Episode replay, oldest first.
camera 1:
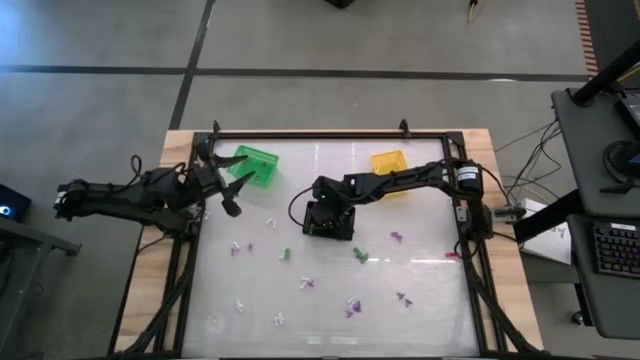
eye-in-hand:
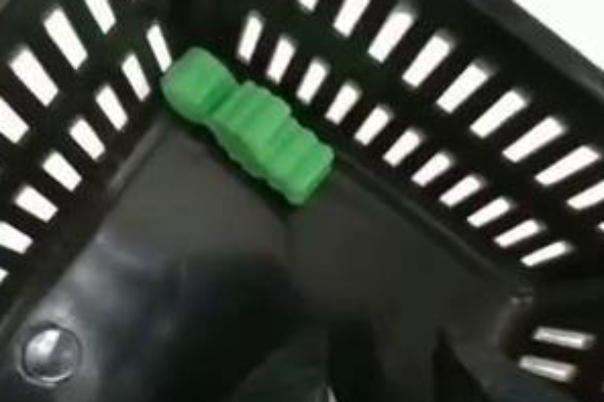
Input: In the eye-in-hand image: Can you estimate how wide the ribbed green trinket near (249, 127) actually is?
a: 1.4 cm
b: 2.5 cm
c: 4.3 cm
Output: a
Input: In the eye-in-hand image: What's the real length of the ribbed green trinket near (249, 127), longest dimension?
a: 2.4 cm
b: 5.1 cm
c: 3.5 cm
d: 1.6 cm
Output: c
